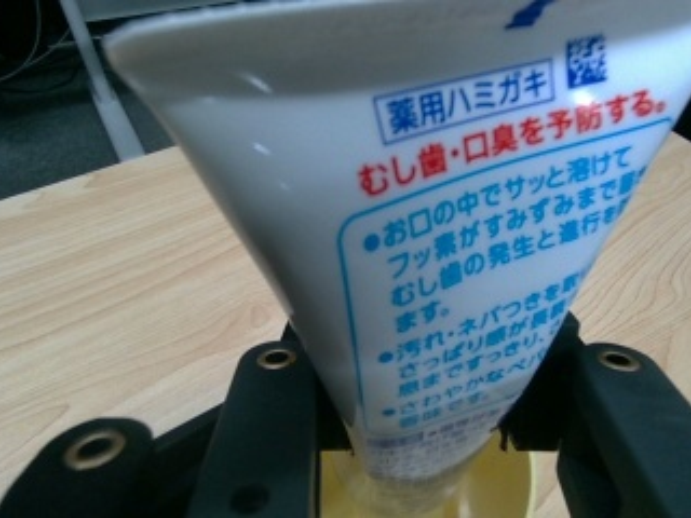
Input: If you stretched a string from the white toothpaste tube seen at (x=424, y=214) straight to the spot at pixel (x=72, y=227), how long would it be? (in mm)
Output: 331 millimetres
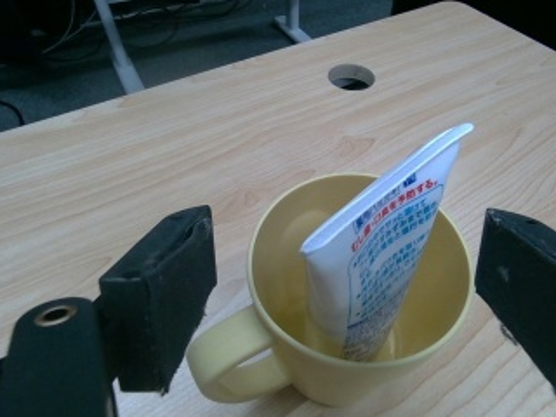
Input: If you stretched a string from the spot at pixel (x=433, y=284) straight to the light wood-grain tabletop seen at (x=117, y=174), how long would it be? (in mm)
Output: 254 millimetres
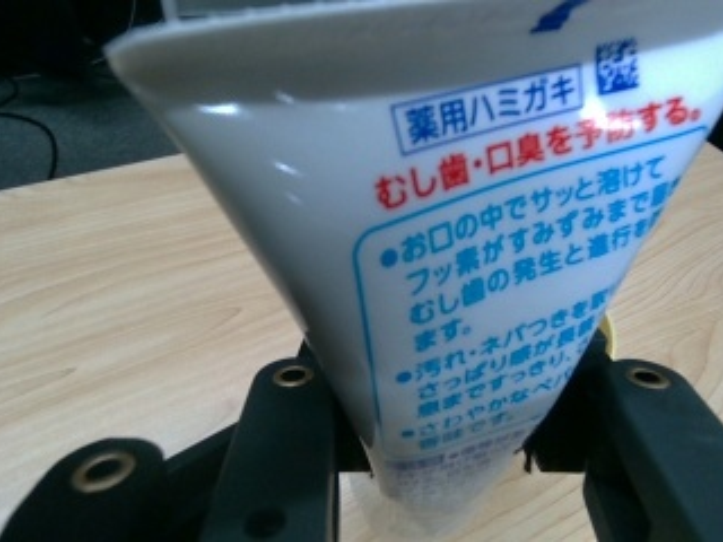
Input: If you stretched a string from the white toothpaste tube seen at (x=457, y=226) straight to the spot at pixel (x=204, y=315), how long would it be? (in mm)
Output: 296 millimetres
